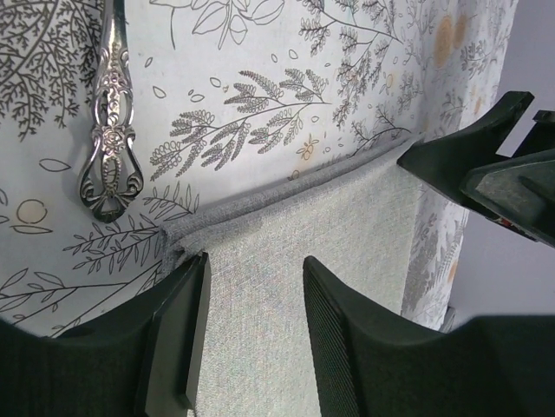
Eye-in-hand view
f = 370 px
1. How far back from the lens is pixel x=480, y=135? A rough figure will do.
The depth is 12 inches.
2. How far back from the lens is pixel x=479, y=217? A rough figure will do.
The depth is 25 inches.
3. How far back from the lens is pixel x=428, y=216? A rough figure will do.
The depth is 16 inches.
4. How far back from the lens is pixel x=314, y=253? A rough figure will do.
The depth is 9 inches.
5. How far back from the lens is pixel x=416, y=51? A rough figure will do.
The depth is 11 inches.
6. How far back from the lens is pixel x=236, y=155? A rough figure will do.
The depth is 6 inches.
